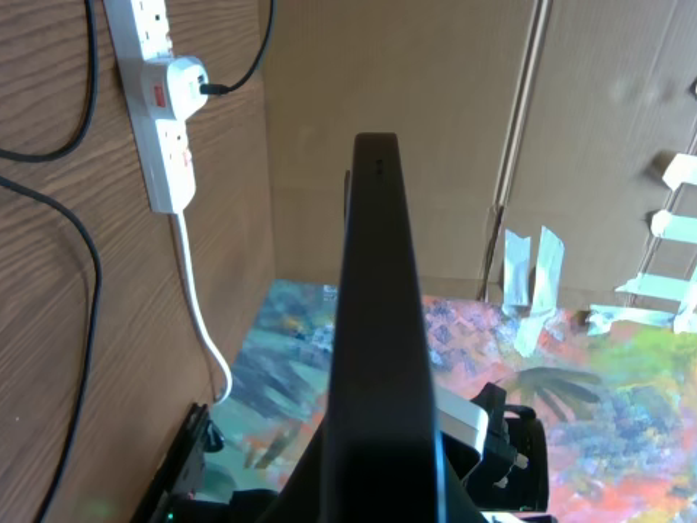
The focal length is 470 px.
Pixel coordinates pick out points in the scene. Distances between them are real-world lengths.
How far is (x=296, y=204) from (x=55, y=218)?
579 mm

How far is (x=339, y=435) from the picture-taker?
6.0 cm

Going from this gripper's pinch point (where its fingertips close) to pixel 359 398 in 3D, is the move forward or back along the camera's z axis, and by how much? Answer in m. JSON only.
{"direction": "back", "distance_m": 0.031}

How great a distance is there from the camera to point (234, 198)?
2.397 ft

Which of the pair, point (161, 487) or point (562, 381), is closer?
point (161, 487)

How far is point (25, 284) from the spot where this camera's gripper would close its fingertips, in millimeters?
333

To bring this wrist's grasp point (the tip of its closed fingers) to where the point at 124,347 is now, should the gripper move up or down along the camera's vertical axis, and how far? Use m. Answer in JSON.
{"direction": "down", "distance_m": 0.049}

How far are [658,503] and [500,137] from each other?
42.83 inches

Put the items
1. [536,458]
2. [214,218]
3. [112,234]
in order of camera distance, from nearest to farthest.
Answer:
[536,458]
[112,234]
[214,218]

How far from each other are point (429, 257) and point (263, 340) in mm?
451

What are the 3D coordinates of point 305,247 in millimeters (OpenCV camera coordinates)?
(-86, -28, 971)

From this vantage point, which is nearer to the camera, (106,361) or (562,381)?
(106,361)

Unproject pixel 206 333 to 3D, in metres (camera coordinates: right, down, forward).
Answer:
(-0.186, 0.095, 0.638)

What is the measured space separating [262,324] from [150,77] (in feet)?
2.48

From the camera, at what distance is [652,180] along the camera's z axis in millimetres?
779

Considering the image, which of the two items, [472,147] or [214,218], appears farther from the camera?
[472,147]

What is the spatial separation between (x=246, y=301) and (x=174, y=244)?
29.5cm

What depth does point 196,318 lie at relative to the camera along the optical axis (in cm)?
61.5

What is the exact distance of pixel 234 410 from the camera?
1.24m

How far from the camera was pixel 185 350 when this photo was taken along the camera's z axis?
1.969ft

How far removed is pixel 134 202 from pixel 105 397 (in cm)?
18.2

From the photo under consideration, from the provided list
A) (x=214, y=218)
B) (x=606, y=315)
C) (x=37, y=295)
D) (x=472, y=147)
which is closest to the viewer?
(x=37, y=295)

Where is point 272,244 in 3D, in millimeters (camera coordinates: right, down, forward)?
(-151, -34, 960)

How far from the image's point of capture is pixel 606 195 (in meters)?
0.80

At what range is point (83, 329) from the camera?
405mm

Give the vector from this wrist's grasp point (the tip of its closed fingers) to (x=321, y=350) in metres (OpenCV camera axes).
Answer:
(-0.067, 0.175, 1.019)

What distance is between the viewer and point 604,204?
813 millimetres
